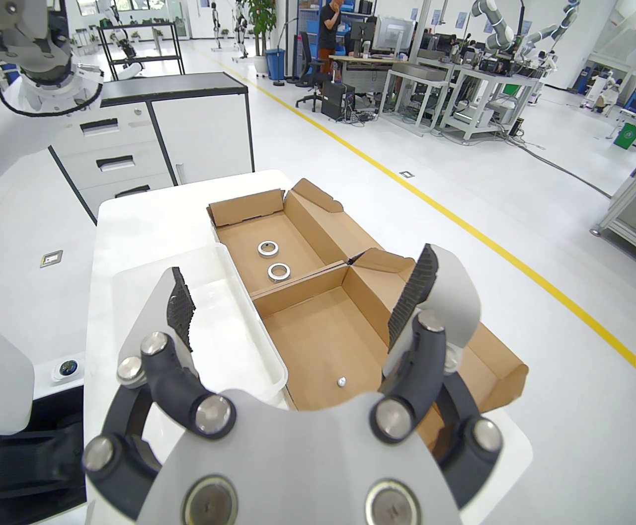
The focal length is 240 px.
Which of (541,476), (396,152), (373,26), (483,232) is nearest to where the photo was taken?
(541,476)

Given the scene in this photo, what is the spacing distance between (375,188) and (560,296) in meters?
1.525

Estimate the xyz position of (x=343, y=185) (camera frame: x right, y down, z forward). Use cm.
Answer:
(32.6, -62.5, 218.3)

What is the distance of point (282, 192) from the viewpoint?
0.702 metres

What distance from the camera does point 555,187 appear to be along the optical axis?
244.2 centimetres

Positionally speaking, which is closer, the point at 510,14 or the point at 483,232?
the point at 483,232

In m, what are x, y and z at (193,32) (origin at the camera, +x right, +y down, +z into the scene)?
(-2.541, -4.996, 5.119)

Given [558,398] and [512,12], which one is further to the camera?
[512,12]

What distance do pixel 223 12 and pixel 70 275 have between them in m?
6.660

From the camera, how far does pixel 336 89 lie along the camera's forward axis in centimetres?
328.0

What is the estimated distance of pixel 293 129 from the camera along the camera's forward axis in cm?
312.1

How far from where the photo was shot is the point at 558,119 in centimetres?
430.2

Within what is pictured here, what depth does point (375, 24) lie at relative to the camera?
129.45 inches

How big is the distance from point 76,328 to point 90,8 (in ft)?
21.366

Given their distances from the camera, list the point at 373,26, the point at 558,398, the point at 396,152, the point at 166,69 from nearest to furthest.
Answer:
the point at 558,398
the point at 396,152
the point at 373,26
the point at 166,69

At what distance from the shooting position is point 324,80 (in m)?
3.664

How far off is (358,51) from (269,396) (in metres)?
4.557

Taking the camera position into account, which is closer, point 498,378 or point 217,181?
point 498,378

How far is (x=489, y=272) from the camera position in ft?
5.009

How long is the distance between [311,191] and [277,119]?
315.9 centimetres

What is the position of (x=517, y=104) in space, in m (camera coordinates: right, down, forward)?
(3.149, -2.232, 3.271)

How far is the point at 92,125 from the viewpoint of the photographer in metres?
0.838

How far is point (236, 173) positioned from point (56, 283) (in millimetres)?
1227
